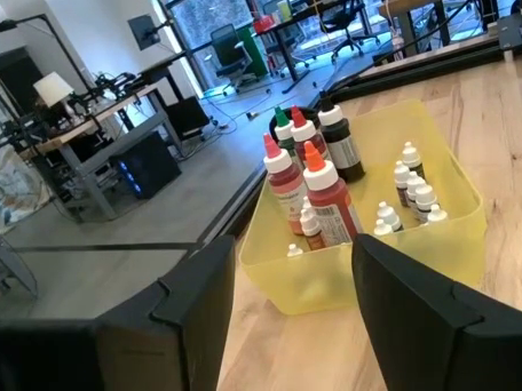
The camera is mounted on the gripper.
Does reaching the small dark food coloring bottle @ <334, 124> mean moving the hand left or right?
right
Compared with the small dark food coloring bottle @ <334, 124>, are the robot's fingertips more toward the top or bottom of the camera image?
bottom
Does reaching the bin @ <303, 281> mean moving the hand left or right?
right
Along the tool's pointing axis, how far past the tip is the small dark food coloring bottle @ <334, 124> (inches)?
13.4
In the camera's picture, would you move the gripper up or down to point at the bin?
down
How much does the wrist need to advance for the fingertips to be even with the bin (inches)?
6.0
